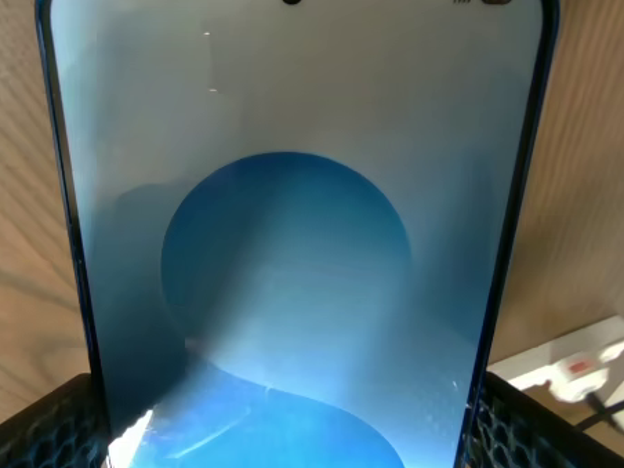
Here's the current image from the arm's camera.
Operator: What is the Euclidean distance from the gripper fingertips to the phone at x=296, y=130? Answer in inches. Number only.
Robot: 2.3
